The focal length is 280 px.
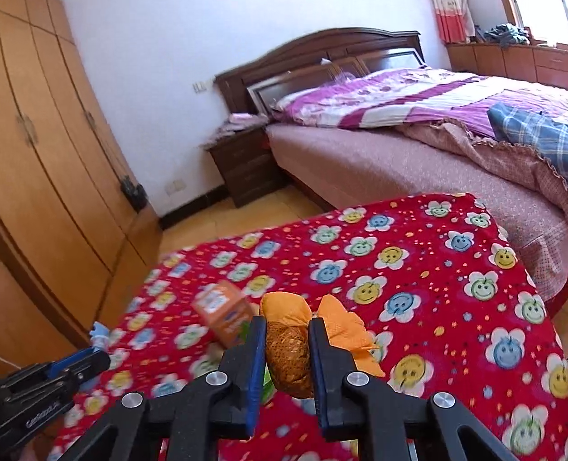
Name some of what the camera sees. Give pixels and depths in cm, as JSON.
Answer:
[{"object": "orange peel", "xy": [290, 360], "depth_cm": 9.9}]

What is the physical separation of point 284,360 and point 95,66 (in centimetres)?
249.6

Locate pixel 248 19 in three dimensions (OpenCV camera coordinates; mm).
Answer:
(-292, -1735, 1793)

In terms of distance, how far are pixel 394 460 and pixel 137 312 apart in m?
0.437

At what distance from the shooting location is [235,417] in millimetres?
61

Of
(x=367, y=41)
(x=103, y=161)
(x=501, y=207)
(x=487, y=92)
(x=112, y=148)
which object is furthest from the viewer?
(x=367, y=41)

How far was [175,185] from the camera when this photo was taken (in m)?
2.170

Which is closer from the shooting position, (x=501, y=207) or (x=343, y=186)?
(x=501, y=207)

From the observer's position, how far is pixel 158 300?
390 millimetres

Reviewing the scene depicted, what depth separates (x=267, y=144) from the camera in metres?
1.923

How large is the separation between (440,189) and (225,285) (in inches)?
21.37

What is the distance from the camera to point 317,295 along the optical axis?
0.957 feet

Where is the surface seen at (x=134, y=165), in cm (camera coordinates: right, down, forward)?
(-119.8, -54.4, 199.0)

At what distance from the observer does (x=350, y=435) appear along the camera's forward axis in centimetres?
5.9

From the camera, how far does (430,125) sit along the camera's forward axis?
74.1 centimetres

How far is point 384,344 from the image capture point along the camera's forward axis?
0.212 metres

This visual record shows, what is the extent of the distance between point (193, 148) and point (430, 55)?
2663 millimetres

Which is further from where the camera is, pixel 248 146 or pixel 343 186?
pixel 248 146
